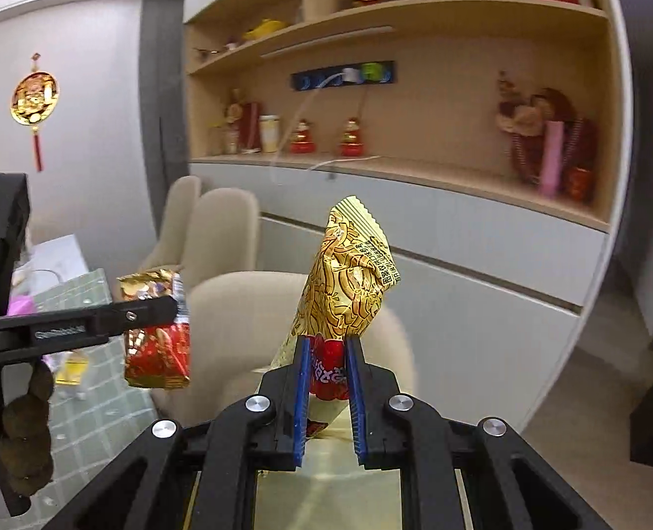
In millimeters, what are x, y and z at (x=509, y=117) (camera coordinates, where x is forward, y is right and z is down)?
(664, 505, -410)

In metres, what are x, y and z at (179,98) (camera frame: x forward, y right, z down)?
(1.318, -0.786, -0.892)

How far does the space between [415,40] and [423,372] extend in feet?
3.539

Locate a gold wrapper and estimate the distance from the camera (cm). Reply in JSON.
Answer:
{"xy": [348, 277], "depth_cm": 11.8}

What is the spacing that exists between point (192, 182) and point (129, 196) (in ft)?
3.558

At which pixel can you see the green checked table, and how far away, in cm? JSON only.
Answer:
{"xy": [94, 411], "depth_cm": 30.3}

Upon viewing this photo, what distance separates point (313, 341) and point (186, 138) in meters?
1.572

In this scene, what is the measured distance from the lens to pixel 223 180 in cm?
123.6

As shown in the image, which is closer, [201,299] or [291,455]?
[291,455]

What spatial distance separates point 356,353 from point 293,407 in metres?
0.034

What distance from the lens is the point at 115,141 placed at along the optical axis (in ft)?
5.541

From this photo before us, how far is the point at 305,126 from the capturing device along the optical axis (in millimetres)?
1152

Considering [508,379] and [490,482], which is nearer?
[490,482]

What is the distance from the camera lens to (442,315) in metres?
0.767

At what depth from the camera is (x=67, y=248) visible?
88.2cm

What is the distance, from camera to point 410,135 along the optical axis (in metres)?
0.938

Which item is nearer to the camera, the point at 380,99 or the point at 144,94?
the point at 380,99

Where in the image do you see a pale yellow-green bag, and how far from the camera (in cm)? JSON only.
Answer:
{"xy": [325, 524], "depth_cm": 19.2}

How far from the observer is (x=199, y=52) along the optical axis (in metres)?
1.162

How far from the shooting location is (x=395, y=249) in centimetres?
80.9
